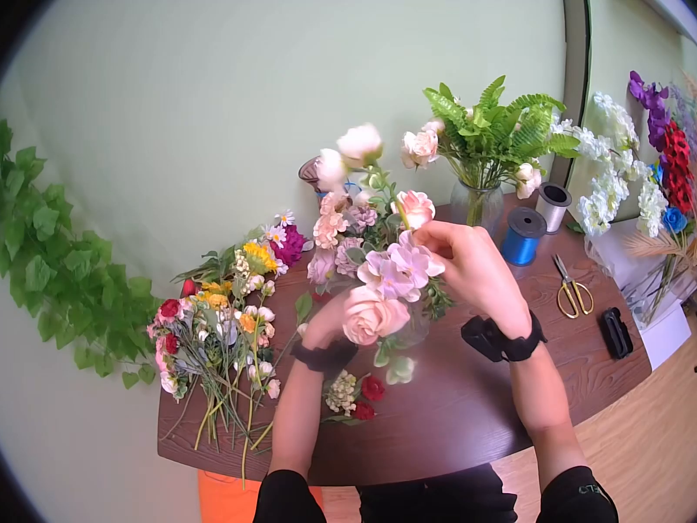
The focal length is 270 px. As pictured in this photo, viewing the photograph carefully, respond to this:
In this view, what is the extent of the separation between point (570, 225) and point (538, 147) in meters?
0.369

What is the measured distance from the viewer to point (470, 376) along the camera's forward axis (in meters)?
0.390

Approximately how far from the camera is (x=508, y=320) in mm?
227

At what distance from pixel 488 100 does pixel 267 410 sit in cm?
67.9

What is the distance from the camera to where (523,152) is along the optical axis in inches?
12.30

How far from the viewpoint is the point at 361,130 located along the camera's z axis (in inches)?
7.87

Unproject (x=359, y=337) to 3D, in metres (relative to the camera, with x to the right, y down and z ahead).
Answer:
(0.009, 0.067, 0.228)

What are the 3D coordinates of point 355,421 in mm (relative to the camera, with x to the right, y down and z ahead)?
(8, 270, 396)

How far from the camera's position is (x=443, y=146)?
0.364m

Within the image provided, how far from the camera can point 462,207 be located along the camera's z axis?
0.435 m

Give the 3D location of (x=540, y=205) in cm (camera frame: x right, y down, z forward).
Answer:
(45.8, -13.9, 51.0)

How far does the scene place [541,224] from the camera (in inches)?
17.31

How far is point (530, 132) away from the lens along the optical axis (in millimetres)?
303

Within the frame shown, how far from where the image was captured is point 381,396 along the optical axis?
1.352ft
